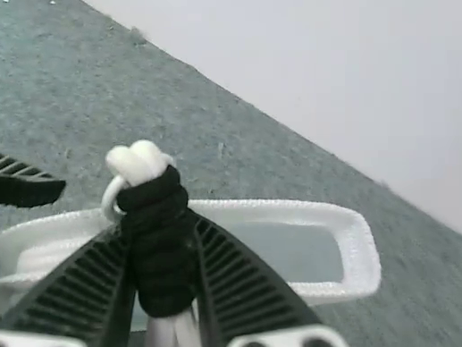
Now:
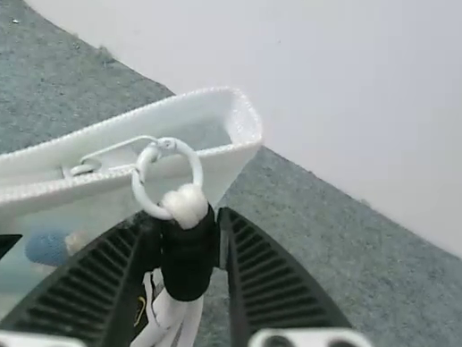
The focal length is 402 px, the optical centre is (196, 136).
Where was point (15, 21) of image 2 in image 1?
[52, 2]
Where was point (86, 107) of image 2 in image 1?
[120, 89]
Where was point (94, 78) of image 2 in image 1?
[126, 59]
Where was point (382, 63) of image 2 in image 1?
[408, 52]
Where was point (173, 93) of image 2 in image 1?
[202, 75]
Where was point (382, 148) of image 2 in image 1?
[403, 134]
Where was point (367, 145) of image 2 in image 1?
[389, 130]
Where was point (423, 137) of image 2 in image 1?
[445, 125]
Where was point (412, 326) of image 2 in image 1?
[421, 304]
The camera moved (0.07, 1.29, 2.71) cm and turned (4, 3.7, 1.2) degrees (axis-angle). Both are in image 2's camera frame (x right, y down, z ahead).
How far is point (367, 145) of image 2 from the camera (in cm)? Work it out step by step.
In image 1: (389, 130)
Lens distortion: small
With the camera's turn undone = (389, 130) rotated by (-4, -3.7, -1.2) degrees = (358, 154)
Shift in x = 358 - 367 = -9 px, too small to triangulate
Estimated depth ~ 47.7 cm
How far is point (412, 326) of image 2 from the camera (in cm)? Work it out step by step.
In image 1: (421, 304)
Lens distortion: small
With the camera's turn undone = (421, 304) rotated by (-4, -3.7, -1.2) degrees = (398, 327)
Shift in x = 398 - 412 = -14 px
Pixels from centre = 398 - 196 = 202 px
Depth = (focal length * move right - pixels from centre * move ahead) / shift = (402 * 0.07 - 202 * 2.71) / (-14) = (28.14 - 547.42) / (-14) = -519.28 / (-14) = 37.1 cm
